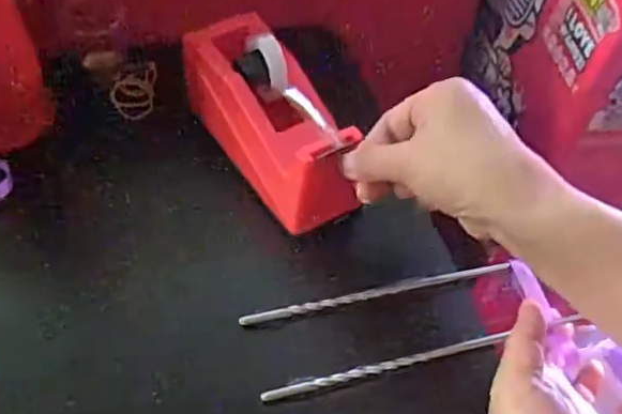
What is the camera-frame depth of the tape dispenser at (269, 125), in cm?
42.7
